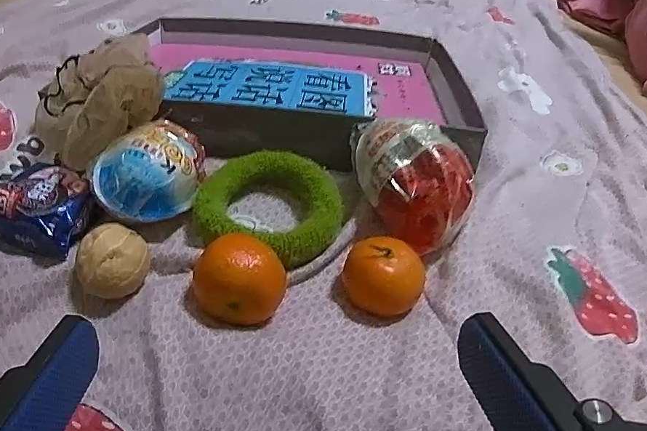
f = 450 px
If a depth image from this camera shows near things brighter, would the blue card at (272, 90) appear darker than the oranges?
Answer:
Yes.
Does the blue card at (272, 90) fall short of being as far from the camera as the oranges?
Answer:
No.
